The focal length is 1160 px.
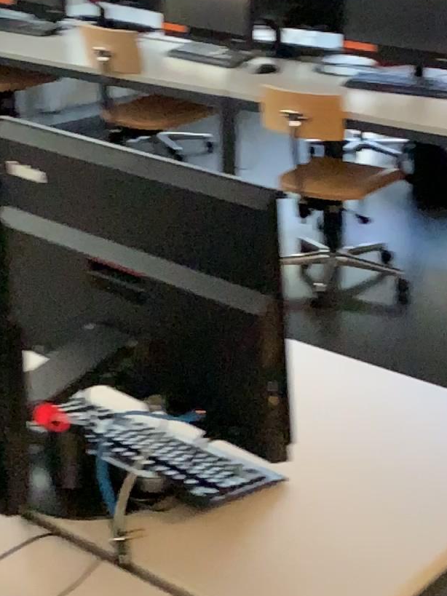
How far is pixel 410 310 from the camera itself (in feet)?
13.8

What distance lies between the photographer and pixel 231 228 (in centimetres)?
149

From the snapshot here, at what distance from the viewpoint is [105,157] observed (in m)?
1.64

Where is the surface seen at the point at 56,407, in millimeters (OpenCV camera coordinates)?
(-225, 149, 1591)

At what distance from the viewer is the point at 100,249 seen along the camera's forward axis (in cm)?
165

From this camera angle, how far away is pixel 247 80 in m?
4.50

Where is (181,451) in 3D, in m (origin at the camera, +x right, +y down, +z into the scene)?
(-0.06, 0.21, 1.63)

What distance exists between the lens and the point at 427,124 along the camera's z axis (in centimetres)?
404

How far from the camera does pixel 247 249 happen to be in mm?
1481

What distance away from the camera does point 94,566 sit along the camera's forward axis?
4.94ft

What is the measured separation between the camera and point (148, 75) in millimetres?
4637
